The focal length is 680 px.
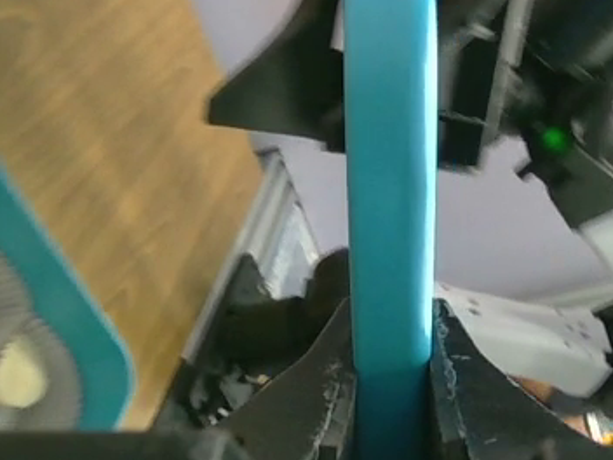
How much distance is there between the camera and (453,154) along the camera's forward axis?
29.8 centimetres

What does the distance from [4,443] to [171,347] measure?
49.2 centimetres

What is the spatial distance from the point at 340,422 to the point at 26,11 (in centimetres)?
43.6

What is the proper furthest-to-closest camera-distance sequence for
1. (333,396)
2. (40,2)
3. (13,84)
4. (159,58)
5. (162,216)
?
(159,58) > (162,216) > (40,2) > (13,84) > (333,396)

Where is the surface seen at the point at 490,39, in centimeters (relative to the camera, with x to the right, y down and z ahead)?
(8.1, -8.4, 29.1)

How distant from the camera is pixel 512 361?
526 millimetres

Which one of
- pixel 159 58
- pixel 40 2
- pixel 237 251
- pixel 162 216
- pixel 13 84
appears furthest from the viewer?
pixel 237 251

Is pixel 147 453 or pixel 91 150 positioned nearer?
pixel 147 453

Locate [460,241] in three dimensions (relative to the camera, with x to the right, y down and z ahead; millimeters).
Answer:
(202, 15, 873)

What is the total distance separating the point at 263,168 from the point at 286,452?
2.427ft

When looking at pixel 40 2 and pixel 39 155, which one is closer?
pixel 39 155

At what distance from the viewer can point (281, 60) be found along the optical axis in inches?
12.43

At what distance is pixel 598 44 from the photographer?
1.170ft

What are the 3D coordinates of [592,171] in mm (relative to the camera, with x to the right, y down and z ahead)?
(182, -37, 412)

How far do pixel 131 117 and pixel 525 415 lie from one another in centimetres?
49.7

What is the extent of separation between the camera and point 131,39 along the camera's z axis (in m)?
0.57

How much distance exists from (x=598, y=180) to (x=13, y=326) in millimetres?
341

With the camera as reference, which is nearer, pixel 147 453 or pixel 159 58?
pixel 147 453

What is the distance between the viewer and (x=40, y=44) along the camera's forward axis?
457mm

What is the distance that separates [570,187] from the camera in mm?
426

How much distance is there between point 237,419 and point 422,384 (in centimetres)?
3.2

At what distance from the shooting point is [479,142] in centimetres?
29.2

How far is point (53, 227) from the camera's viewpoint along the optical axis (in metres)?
0.42
